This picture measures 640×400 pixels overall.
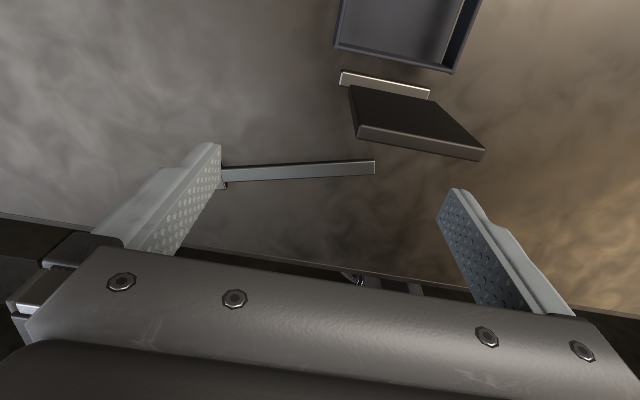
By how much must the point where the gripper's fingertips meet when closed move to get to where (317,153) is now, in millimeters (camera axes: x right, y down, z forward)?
(-11, -53, 254)

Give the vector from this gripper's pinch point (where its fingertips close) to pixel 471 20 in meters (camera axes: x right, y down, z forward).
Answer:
(0.126, -0.150, 0.120)

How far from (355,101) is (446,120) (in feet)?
0.224

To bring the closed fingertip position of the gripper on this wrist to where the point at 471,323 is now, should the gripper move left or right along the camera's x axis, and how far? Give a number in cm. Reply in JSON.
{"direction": "right", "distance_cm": 2.4}

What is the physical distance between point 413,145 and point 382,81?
15.1 centimetres

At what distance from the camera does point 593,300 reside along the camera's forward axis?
538 mm

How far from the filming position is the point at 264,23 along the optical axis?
32.9cm

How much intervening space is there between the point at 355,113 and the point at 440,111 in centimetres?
8.6

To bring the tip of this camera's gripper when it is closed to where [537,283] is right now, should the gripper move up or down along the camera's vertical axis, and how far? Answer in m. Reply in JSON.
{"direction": "down", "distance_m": 0.035}

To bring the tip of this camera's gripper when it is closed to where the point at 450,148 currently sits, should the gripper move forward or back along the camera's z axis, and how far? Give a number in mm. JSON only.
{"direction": "forward", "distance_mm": 34}

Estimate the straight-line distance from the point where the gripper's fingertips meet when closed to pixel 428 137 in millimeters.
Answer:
72

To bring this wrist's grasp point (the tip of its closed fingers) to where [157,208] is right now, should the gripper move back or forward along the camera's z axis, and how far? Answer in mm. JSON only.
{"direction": "back", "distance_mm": 56}

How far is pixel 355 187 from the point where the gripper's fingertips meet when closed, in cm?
28.3

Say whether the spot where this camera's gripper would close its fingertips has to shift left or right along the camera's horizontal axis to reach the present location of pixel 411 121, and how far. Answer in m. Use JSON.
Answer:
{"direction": "right", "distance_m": 0.054}

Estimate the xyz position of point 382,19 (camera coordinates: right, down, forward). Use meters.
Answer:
(0.064, -0.185, 0.316)

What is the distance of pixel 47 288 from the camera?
6.4 cm

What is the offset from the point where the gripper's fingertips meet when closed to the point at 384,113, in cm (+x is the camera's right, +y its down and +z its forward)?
(3.6, -5.1, 5.7)

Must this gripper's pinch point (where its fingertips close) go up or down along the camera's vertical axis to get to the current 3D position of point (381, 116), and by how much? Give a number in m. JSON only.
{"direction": "up", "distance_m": 0.047}

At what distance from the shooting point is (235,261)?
147.1 cm

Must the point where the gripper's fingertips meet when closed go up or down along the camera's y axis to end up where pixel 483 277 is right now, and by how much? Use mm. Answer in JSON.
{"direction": "down", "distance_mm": 36}
